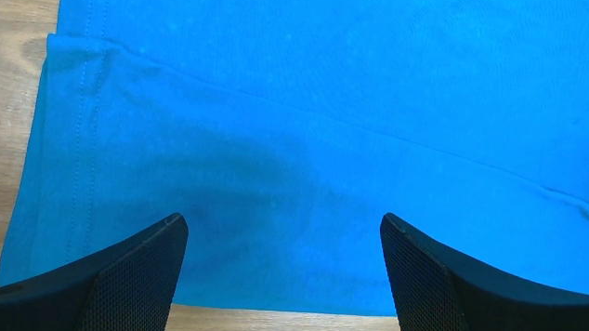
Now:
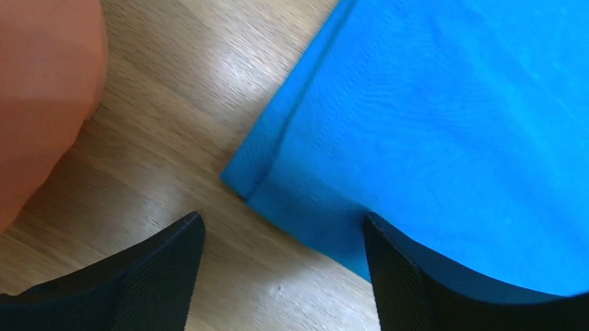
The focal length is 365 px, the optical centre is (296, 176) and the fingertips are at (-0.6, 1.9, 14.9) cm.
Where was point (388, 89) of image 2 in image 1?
[112, 153]
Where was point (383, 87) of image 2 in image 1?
[106, 153]
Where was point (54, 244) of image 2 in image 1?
out of view
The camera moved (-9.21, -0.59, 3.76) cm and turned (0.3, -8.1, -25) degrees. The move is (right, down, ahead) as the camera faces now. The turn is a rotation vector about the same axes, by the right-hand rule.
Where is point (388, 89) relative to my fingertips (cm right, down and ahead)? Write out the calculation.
In image 1: (112, 153)
Lens distortion: small
Without the rotation = (112, 153) rotated by (-0.3, 8.1, 25) degrees = (196, 95)
Shift in x = 196 − 388 = -192 px
Pixels from centre = 196 − 296 = -100 px
Depth = (focal length × move right − pixels from centre × move ahead) / shift = (365 × (-9.21) − (-100) × 3.76) / (-192) = (-3361.65 − (-376)) / (-192) = -2985.65 / (-192) = 15.6 cm
Right of the camera = (x − centre x) × depth / focal length = (388 − 296) × 15.6 / 365 = 3.9 cm
Down from the camera = (y − centre y) × depth / focal length = (89 − 176) × 15.6 / 365 = -3.7 cm
Offset = (right, down, depth) − fingertips = (3.9, -3.7, 15.6) − (-0.6, 1.9, 14.9) = (4.5, -5.6, 0.7) cm
Would the fingertips close on that exact spot? no
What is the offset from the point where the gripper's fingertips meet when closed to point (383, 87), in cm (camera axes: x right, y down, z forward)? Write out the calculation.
In image 1: (106, 153)
Lens distortion: small
Without the rotation = (106, 153) rotated by (-0.3, 8.1, 25) degrees = (191, 93)
Shift in x = 191 − 383 = -192 px
Pixels from centre = 191 − 296 = -105 px
Depth = (focal length × move right − pixels from centre × move ahead) / shift = (365 × (-9.21) − (-105) × 3.76) / (-192) = (-3361.65 − (-394.8)) / (-192) = -2966.85 / (-192) = 15.5 cm
Right of the camera = (x − centre x) × depth / focal length = (383 − 296) × 15.5 / 365 = 3.7 cm
Down from the camera = (y − centre y) × depth / focal length = (87 − 176) × 15.5 / 365 = -3.8 cm
Offset = (right, down, depth) − fingertips = (3.7, -3.8, 15.5) − (-0.6, 1.9, 14.9) = (4.3, -5.7, 0.6) cm
Would the fingertips close on that exact spot? no
